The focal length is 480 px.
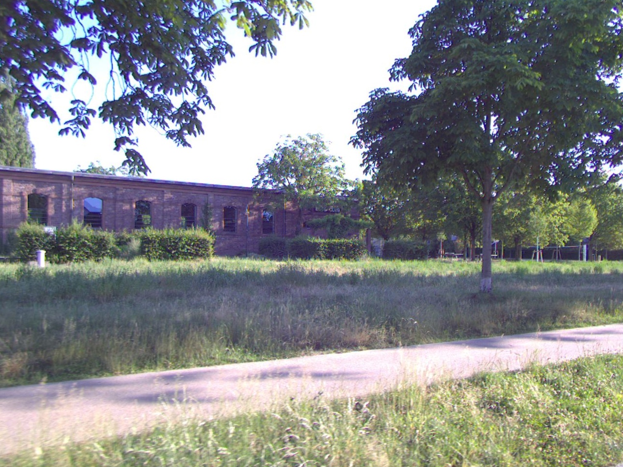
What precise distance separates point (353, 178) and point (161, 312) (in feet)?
143

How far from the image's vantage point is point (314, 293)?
8.76 m

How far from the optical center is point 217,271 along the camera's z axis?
14.1 m

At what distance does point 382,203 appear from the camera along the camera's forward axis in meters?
57.9

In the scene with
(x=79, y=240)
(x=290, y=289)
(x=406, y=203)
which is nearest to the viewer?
(x=290, y=289)

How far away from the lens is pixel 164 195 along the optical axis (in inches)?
1759

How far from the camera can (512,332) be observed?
750 cm

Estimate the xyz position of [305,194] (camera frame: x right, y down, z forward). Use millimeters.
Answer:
(-627, -3503, 45342)

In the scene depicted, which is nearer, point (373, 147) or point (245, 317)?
point (245, 317)

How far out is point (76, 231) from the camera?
2802cm

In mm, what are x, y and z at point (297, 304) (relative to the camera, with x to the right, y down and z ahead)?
(-237, 1112, 7802)

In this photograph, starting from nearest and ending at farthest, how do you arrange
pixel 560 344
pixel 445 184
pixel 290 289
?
1. pixel 560 344
2. pixel 290 289
3. pixel 445 184

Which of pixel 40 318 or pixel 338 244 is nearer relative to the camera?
pixel 40 318

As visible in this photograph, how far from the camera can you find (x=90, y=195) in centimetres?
5770

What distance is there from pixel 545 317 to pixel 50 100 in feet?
29.4

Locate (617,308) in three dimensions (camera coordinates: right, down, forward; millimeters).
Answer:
(6673, 1587, 10495)

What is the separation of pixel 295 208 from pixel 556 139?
125 feet

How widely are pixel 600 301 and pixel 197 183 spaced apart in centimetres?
3982

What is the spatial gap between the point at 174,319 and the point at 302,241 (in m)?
31.4

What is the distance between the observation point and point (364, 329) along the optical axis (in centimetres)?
712

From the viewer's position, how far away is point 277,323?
22.3 ft

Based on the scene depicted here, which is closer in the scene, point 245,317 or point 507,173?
point 245,317

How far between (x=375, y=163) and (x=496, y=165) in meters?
3.30
